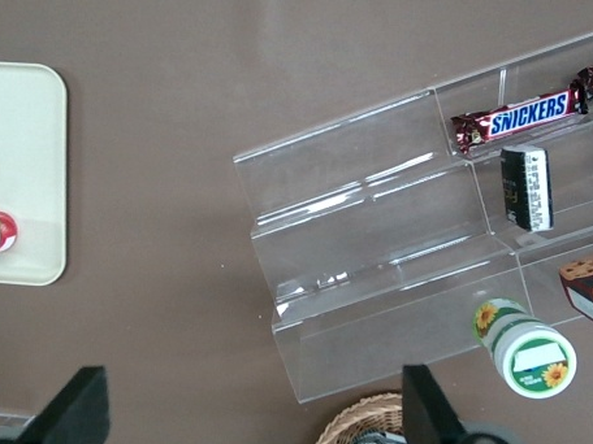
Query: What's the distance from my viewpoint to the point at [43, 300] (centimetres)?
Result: About 62.9 centimetres.
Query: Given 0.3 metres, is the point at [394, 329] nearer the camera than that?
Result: No.
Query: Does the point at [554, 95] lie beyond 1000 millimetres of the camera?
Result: No.
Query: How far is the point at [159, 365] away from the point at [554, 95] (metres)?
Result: About 0.530 metres.
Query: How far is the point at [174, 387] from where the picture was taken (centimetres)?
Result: About 64.6 centimetres.
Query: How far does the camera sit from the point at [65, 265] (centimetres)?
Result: About 61.7 centimetres.
